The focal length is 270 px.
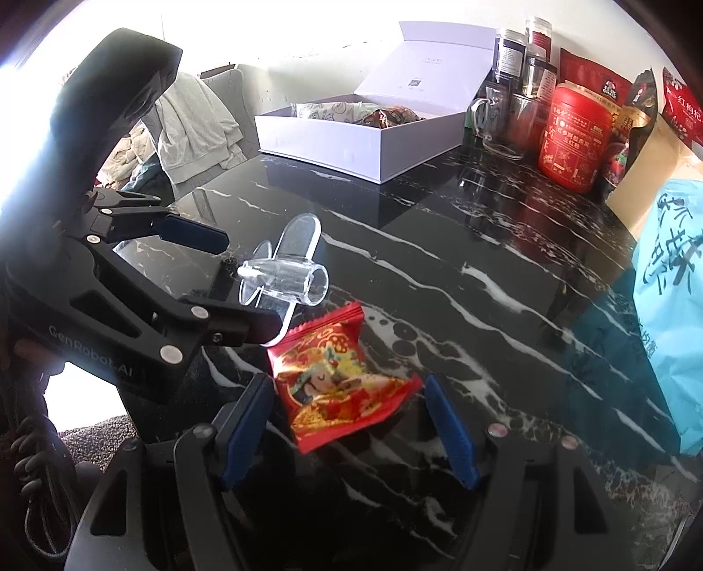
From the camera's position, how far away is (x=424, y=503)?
0.294 feet

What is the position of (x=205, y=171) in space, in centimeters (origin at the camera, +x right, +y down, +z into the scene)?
(-48.5, -44.3, 74.0)

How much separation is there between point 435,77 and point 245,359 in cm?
50.5

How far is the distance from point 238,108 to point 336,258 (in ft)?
3.30

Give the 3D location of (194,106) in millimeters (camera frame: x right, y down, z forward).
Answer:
(-520, -662, 616)

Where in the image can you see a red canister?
[576,140]

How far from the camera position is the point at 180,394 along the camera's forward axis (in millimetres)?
124

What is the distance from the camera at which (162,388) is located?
0.208 ft

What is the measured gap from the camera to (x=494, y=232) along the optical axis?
200 millimetres

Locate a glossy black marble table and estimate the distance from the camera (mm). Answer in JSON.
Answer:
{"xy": [505, 281], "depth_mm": 166}

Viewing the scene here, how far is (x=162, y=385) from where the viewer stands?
2.47 inches

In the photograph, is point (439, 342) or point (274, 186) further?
point (274, 186)

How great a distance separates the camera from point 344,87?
63.6cm

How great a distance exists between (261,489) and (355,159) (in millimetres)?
280

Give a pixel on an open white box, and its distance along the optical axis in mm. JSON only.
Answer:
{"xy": [351, 135], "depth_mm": 231}

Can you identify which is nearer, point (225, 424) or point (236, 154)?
point (225, 424)

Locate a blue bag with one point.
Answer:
[672, 290]

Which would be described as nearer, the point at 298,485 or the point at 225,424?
the point at 225,424

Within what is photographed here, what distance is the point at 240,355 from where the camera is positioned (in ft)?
0.46

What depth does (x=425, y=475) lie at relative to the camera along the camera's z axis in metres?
0.10
